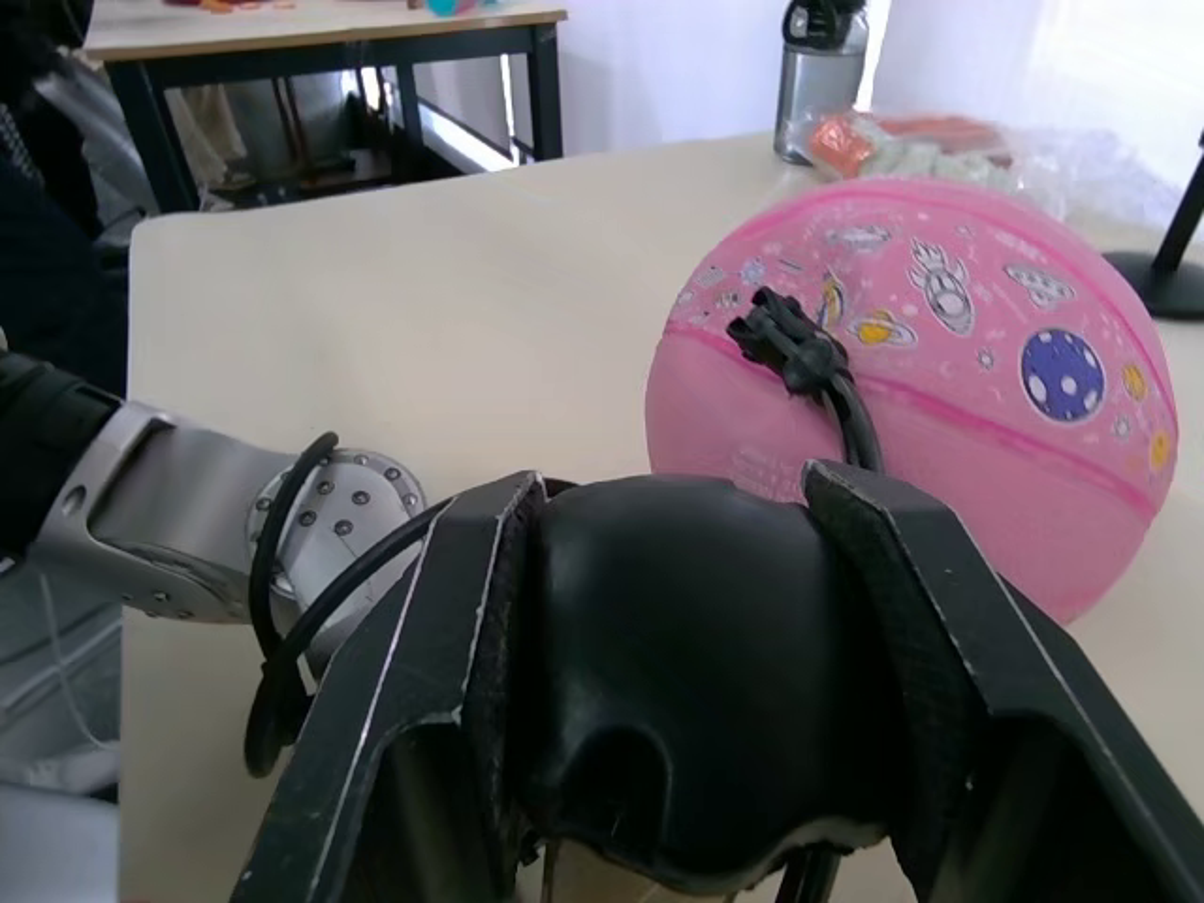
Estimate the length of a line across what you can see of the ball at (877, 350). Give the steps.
True size ≈ 17.1 cm
Endpoints: (687, 280), (1175, 461)
Apparent size = √((1175 - 687)² + (461 - 280)²) = 520 px
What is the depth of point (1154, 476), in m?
0.22
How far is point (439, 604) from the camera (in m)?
0.07
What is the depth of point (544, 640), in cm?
7.0
